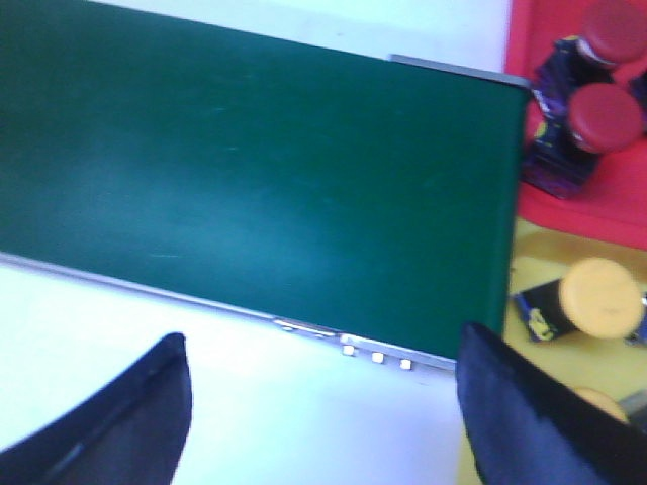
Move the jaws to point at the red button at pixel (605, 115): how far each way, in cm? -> 14.1 cm right; 3.6 cm up
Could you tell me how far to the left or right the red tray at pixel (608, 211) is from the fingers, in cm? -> 17.9 cm right
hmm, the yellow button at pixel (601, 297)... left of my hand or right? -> right
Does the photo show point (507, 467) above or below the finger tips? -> below
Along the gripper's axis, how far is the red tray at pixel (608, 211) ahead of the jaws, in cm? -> approx. 20.8 cm
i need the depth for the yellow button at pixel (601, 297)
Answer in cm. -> approx. 23.6 cm
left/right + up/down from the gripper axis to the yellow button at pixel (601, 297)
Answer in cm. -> 12.8 cm right; 4.1 cm down
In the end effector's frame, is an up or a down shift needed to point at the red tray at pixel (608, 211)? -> down
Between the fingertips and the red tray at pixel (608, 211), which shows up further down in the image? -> the fingertips
